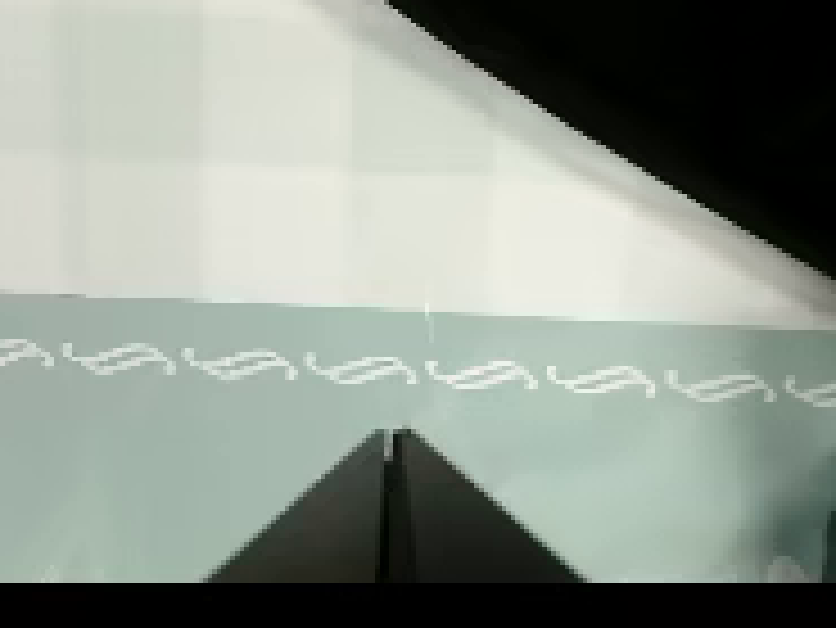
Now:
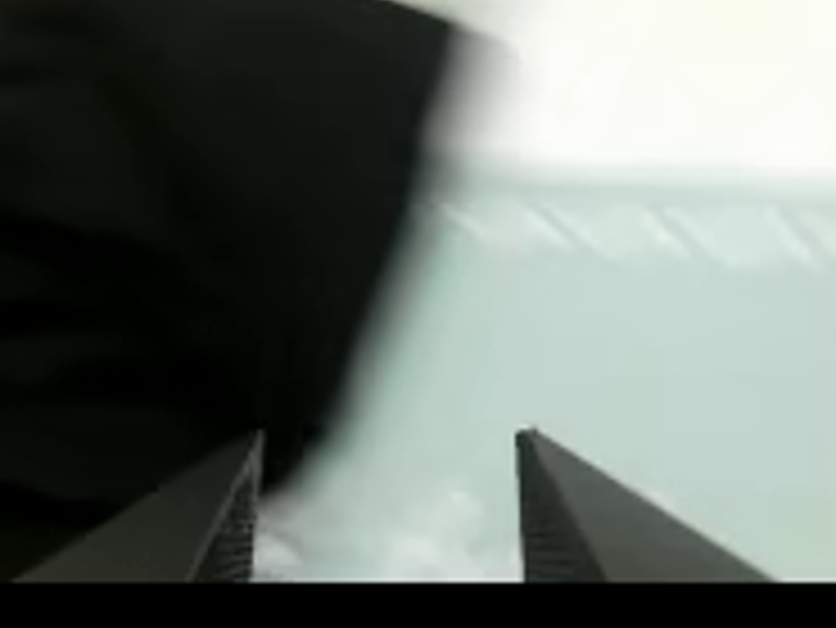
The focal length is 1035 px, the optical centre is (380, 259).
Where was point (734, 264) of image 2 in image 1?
[454, 401]
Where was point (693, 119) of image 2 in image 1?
[413, 271]
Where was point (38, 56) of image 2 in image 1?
out of view
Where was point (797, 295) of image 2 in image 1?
[511, 426]
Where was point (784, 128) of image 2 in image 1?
[496, 278]
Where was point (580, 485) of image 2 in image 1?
on the gripper
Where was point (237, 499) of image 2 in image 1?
on the gripper
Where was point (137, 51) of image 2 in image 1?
out of view
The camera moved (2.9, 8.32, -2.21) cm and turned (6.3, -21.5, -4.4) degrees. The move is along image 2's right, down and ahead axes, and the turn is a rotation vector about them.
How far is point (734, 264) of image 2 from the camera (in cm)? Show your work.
Match in image 1: (454, 401)
Lens distortion: small
Corrected for the turn = (454, 401) rotated by (-6.3, 21.5, 4.4) degrees = (865, 564)
Shift in y = 564 − 264 = 300 px
Pixels from centre = 564 − 259 = 305 px
Depth = (focal length × move down − pixels from centre × move ahead) / shift = (1035 × 8.32 − 305 × (-2.21)) / 300 = (8611.2 − (-674.05)) / 300 = 9285.25 / 300 = 31.0 cm
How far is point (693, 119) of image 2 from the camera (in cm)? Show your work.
Match in image 1: (413, 271)
Lens distortion: small
Corrected for the turn = (413, 271) rotated by (-6.3, 21.5, 4.4) degrees = (822, 412)
Shift in y = 412 − 119 = 293 px
Pixels from centre = 412 − 259 = 153 px
Depth = (focal length × move down − pixels from centre × move ahead) / shift = (1035 × 8.32 − 153 × (-2.21)) / 293 = (8611.2 − (-338.13)) / 293 = 8949.33 / 293 = 30.5 cm
